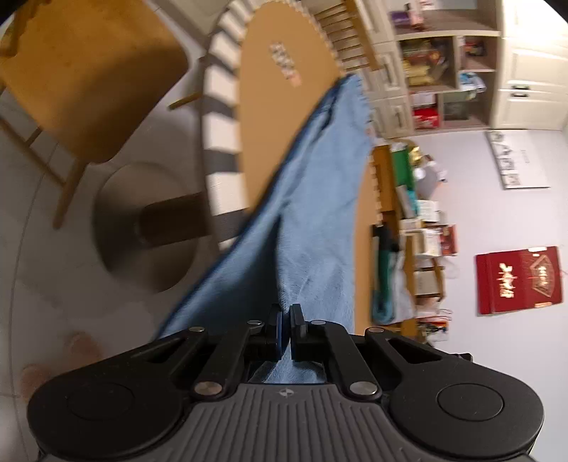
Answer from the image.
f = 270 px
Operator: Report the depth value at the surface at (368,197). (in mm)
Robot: Estimated at 750 millimeters.
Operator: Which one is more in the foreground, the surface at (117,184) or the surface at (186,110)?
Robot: The surface at (117,184) sits closer.
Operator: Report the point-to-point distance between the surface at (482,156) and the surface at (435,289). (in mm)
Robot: Approximately 1158 millimeters.
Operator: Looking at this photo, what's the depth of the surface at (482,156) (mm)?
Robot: Roughly 1492 millimeters.
